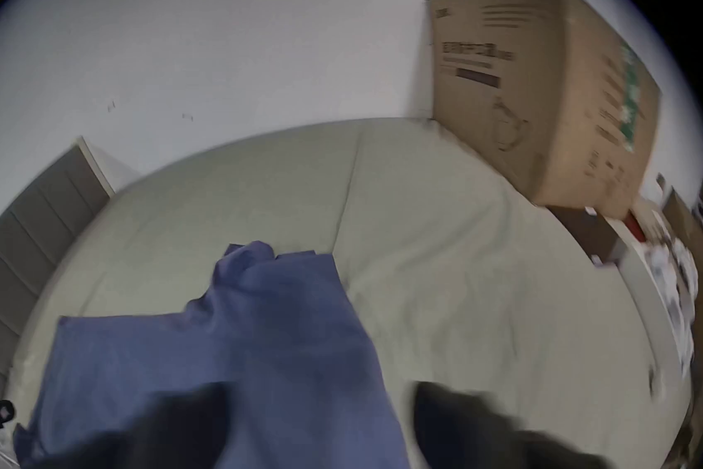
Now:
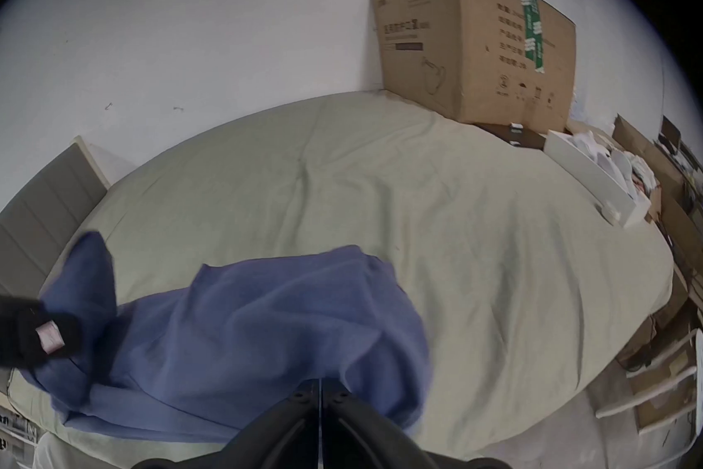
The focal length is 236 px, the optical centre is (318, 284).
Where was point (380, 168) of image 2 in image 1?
[443, 342]
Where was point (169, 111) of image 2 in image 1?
[175, 118]
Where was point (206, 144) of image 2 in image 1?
[209, 177]
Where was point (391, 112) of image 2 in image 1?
[452, 173]
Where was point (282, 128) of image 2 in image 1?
[305, 177]
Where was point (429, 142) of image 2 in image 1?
[509, 267]
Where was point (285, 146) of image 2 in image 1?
[304, 231]
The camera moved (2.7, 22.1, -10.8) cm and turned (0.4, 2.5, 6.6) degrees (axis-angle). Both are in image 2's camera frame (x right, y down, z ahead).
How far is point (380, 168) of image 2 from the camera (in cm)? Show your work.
Match in image 1: (443, 342)
Lens distortion: too large to triangulate
Depth by eye ≈ 32.2 cm
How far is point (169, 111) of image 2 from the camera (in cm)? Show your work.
Match in image 1: (175, 118)
Lens distortion: too large to triangulate
Depth by eye ≈ 72.9 cm
